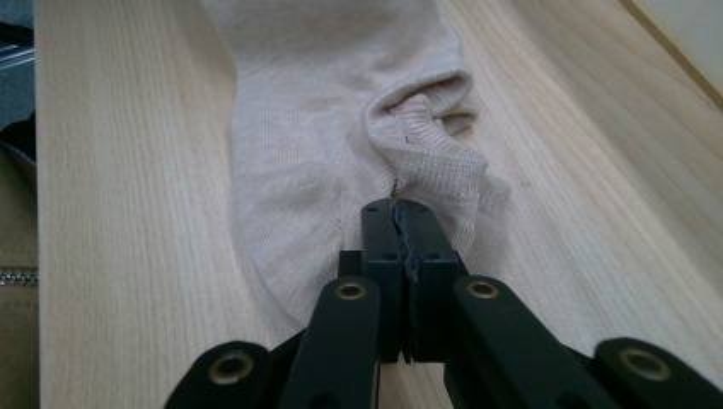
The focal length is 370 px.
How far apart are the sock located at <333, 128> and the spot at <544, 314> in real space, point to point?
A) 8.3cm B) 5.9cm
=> A
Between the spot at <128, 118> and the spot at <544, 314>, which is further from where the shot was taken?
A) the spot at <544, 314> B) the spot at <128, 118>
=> B
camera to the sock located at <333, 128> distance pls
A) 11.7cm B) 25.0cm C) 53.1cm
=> A
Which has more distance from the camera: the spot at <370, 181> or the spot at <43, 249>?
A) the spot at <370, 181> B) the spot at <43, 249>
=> B
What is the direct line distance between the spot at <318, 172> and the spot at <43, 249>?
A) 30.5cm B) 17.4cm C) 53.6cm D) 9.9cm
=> D
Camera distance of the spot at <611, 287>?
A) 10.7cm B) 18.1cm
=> A
